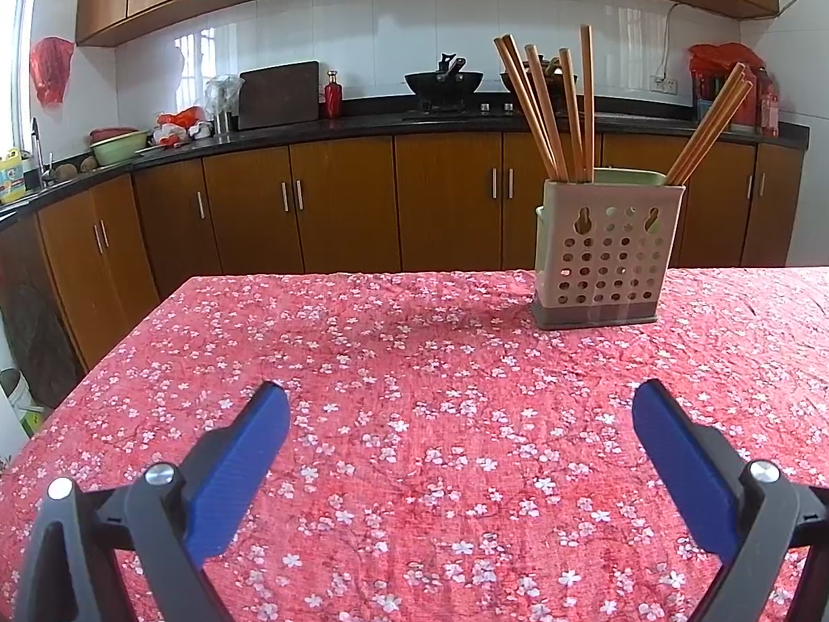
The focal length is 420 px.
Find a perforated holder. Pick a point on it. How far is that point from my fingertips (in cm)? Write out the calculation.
Where the fingertips would meet: at (462, 380), depth ≈ 13.1 cm
Perforated holder: at (605, 237), depth ≈ 35.7 cm
Forward = object depth - fingertip depth = 35.7 - 13.1 = 22.6 cm
Right of the fingertips ≈ 12.8 cm
Down from the fingertips ≈ -6.6 cm
Straight-line distance = sqrt(forward^2 + right^2 + down^2) = sqrt(22.6^2 + 12.8^2 + (-6.6)^2) = 26.8 cm
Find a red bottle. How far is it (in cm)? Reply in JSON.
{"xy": [334, 93], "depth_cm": 174.3}
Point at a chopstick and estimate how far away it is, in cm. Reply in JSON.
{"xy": [564, 53], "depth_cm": 26.1}
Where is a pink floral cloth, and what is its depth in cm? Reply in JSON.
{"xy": [462, 521], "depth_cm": 20.4}
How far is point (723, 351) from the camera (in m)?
0.34
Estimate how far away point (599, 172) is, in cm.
39.1
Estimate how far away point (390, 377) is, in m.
0.33
